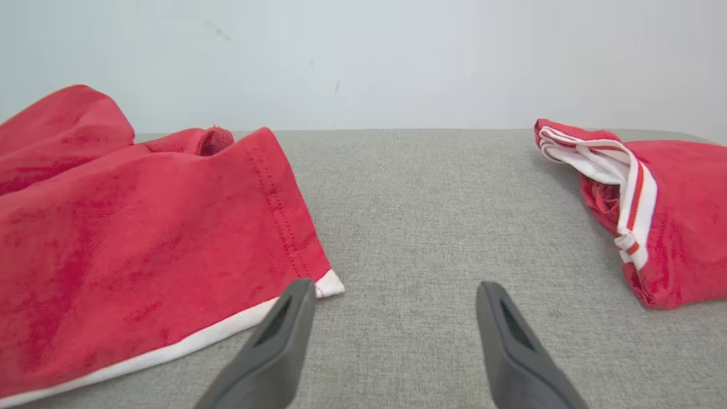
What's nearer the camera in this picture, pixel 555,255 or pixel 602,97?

pixel 555,255

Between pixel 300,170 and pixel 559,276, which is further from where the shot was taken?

pixel 300,170

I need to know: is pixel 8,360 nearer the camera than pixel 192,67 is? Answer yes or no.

yes

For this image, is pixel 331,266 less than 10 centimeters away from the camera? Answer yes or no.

no

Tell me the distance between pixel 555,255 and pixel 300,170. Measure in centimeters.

~19.8 centimeters

